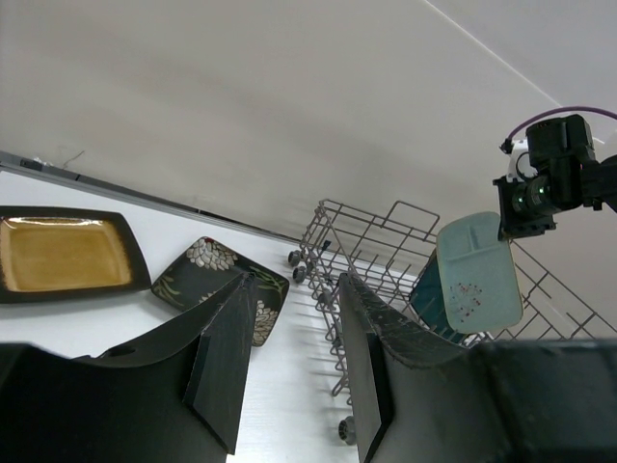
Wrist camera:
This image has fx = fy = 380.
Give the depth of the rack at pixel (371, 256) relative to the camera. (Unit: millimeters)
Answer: 1015 millimeters.
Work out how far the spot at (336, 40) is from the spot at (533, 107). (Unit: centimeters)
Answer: 52.4 centimeters.
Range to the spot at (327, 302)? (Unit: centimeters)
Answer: 63.3 centimeters.
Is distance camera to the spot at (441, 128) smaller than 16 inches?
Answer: No.
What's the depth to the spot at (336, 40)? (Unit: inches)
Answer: 27.1 inches.
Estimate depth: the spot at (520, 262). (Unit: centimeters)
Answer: 99.7 centimeters.
